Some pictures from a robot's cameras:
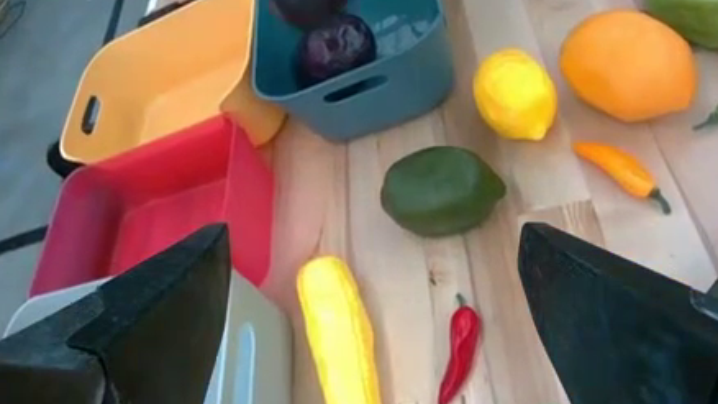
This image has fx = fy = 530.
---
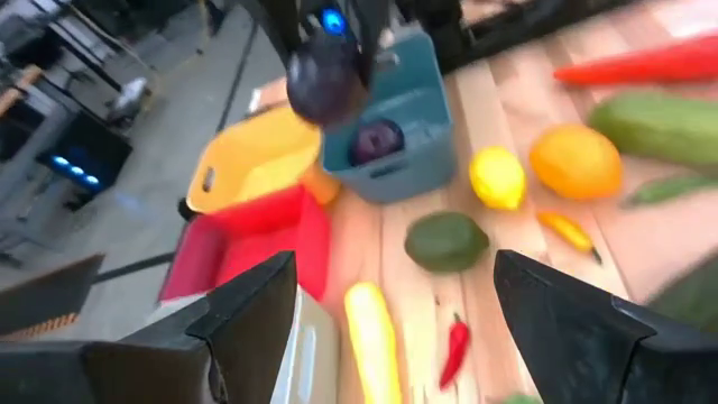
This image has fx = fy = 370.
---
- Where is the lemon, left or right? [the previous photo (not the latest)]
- right
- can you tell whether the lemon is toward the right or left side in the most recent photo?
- right
